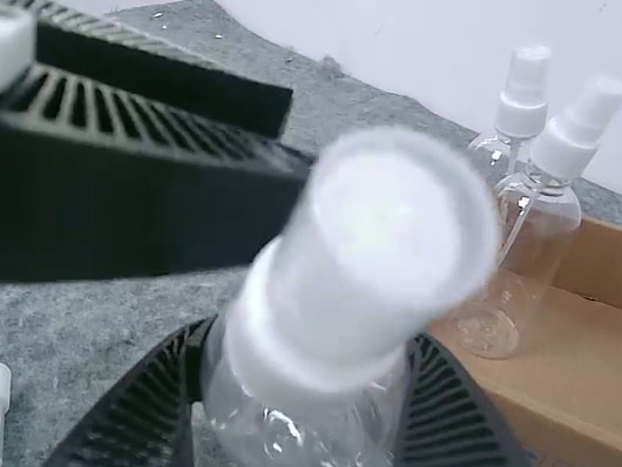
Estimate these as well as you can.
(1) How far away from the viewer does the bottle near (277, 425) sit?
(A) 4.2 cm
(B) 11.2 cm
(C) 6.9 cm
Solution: B
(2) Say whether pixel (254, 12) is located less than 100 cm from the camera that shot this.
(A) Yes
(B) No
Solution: A
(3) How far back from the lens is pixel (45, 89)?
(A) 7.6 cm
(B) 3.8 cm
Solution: A
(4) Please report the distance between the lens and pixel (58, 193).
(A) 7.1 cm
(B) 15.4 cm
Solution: A
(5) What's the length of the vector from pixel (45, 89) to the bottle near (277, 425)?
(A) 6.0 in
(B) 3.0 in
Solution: B
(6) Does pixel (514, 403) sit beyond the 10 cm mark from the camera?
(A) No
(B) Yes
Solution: B
